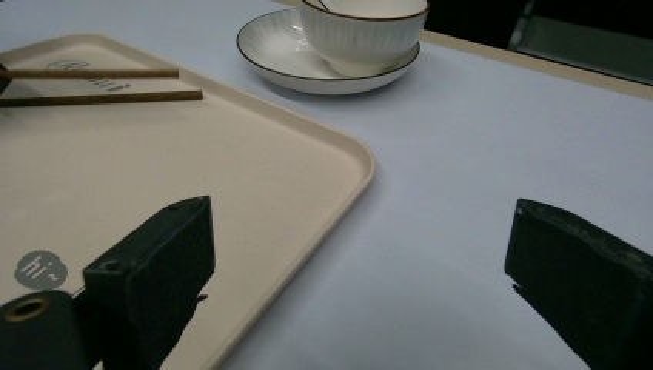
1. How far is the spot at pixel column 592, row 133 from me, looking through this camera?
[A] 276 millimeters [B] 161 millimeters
A
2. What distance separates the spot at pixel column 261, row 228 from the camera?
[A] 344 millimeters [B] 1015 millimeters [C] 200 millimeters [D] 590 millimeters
C
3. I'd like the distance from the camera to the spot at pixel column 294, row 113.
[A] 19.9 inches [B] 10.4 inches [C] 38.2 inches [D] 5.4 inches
B
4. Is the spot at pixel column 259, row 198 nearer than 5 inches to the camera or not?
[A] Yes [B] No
B
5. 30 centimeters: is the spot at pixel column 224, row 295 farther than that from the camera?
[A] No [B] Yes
A
